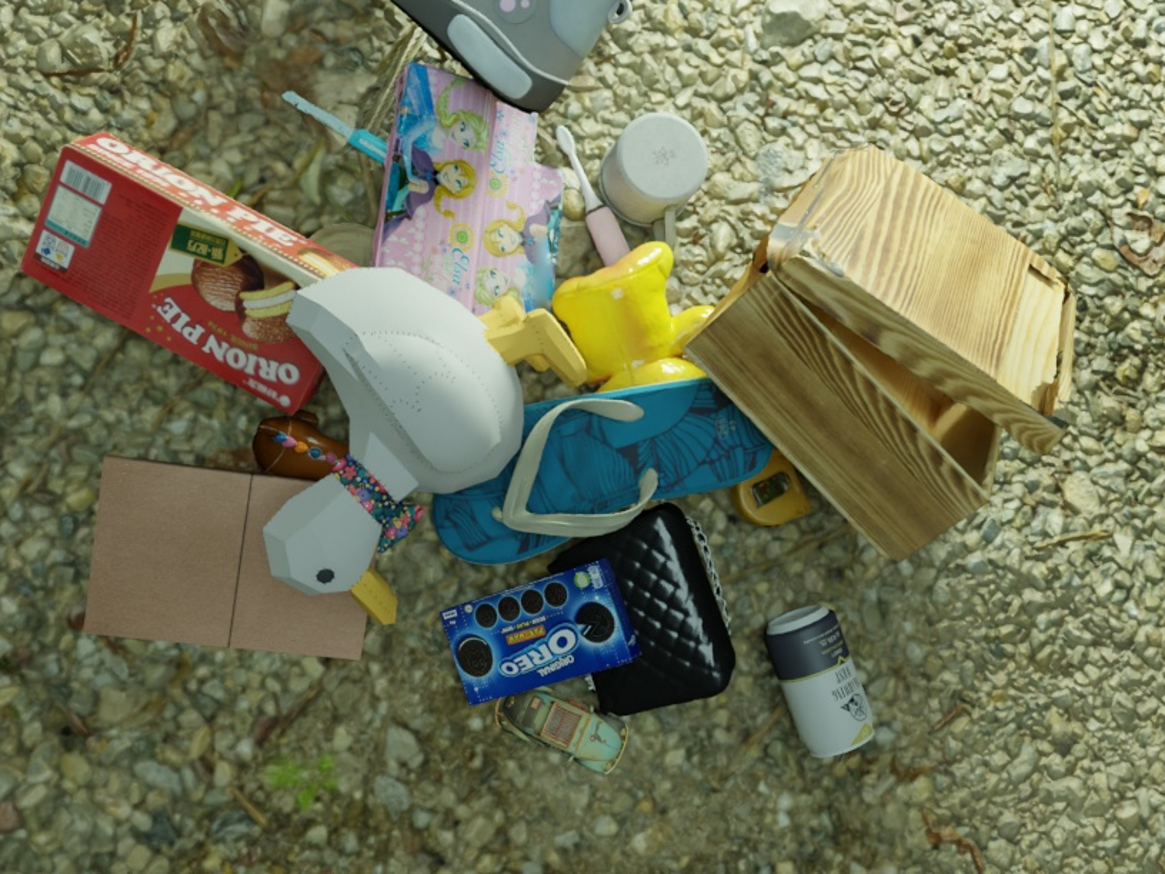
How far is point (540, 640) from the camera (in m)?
1.019
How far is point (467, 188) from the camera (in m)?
1.061
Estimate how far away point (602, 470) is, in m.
0.986
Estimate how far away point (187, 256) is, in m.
0.968
